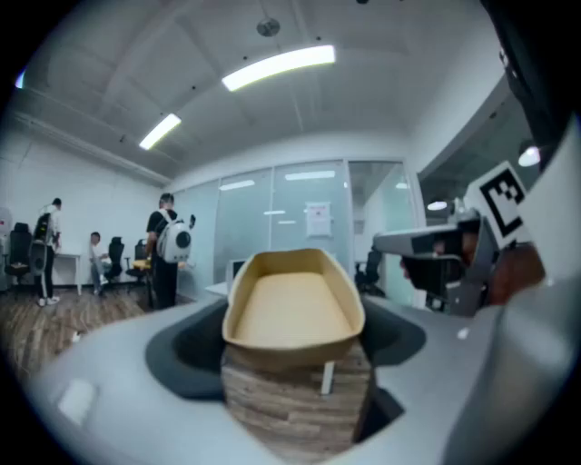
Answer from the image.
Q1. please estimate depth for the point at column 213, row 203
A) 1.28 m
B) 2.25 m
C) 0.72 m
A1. B)

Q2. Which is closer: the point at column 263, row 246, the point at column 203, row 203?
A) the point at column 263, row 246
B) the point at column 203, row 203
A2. A)

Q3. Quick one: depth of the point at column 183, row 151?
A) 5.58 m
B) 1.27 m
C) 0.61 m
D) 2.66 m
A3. D)

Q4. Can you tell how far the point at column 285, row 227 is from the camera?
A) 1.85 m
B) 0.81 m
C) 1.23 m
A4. A)

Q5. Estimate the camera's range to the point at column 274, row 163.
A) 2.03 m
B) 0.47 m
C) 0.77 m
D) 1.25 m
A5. A)

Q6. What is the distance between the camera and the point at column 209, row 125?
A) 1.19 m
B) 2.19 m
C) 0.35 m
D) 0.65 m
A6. B)

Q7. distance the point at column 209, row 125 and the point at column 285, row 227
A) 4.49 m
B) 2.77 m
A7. B)

